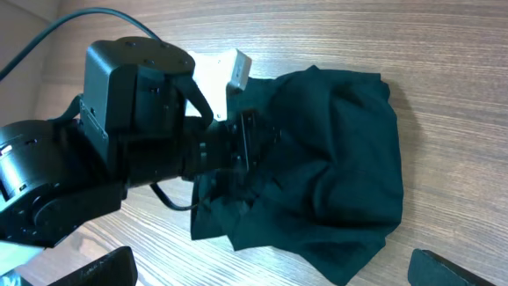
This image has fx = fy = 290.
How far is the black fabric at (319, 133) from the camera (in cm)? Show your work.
Actual size ≈ 24.3 cm
Edges: (283, 248), (340, 70)
Apparent size = √((340 - 283)² + (248 - 70)²) = 187 px
Depth = focal length · actual size / apparent size = 290 · 24.3 / 187 = 37.7 cm
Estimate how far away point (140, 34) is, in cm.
62.5
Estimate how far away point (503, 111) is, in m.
0.33
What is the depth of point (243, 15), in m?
0.51
